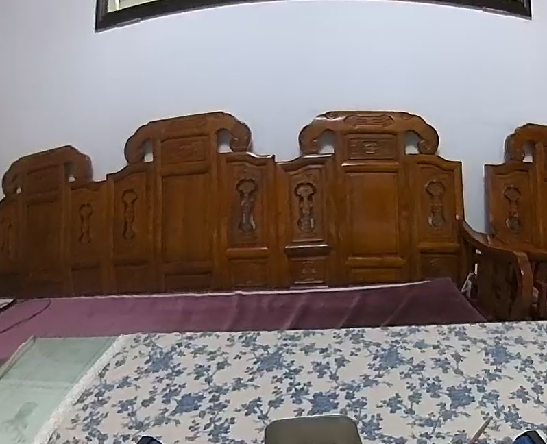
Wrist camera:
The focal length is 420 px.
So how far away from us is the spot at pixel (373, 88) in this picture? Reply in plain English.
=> It's 1.55 meters away.
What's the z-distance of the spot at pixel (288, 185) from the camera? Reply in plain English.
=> It's 1.59 meters away.
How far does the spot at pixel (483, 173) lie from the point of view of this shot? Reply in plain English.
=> It's 1.53 meters away.
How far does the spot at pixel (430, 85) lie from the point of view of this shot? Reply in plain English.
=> Approximately 1.51 meters.
